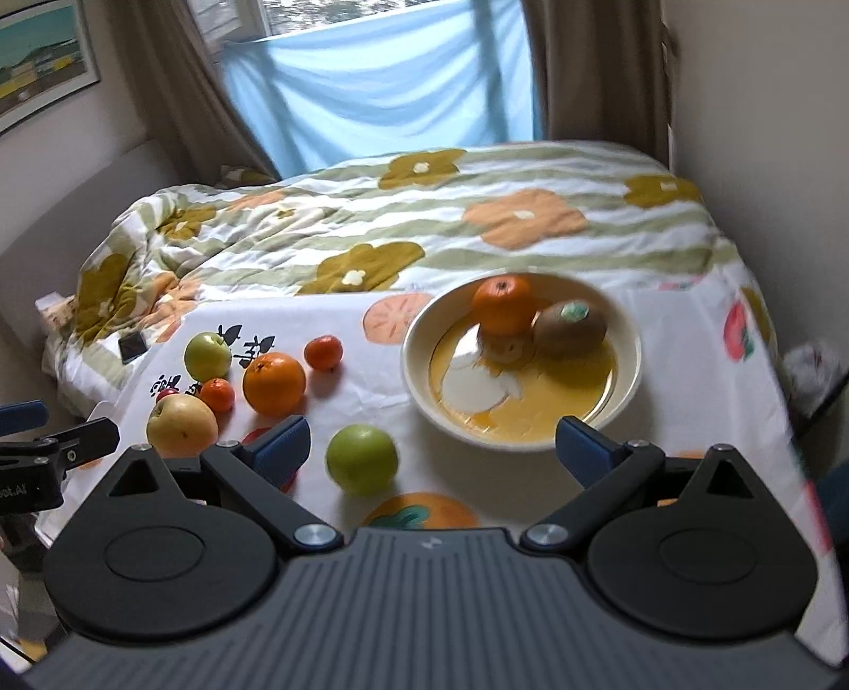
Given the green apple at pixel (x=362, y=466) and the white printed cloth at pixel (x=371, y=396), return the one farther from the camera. The white printed cloth
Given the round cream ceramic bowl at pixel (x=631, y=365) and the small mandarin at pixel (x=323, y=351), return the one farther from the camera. The small mandarin
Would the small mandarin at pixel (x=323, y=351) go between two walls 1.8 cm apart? No
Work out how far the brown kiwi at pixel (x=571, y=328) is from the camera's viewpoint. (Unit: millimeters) Approx. 310 mm
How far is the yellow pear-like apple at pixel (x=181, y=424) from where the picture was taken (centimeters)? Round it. Approx. 29 cm
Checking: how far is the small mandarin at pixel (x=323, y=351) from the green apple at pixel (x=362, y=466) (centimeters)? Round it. Approx. 14 cm
